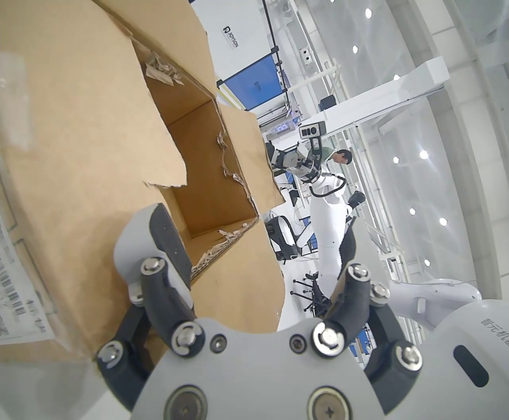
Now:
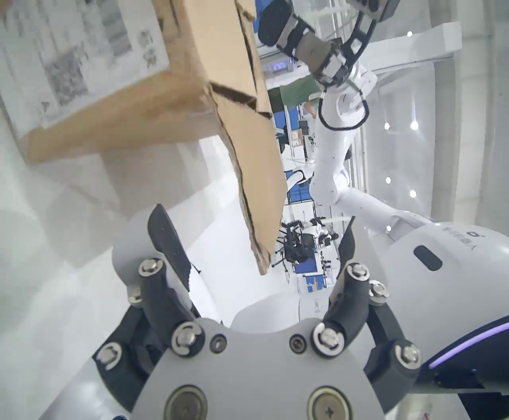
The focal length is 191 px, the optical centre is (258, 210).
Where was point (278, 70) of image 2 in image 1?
[282, 131]
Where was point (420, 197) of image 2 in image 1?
[451, 224]
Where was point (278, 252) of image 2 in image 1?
[307, 309]
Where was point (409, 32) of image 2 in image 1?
[396, 76]
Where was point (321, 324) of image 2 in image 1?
on the gripper
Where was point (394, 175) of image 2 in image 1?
[417, 205]
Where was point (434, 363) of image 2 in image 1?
out of view
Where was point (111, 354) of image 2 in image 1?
on the gripper
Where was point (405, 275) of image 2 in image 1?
[447, 385]
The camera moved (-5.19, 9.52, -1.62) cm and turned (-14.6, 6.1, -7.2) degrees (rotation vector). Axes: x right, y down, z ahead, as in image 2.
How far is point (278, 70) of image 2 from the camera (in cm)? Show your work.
In image 1: (282, 131)
Lens distortion: small
Corrected for the turn = (282, 131) rotated by (14.6, -6.1, 7.2) degrees = (278, 70)
Parallax in x = 278 - 278 = 0 px, too small to triangulate
Depth by eye ≈ 486.7 cm
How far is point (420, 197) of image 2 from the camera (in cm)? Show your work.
In image 1: (451, 224)
Lens distortion: too large to triangulate
Depth by eye ≈ 502.3 cm
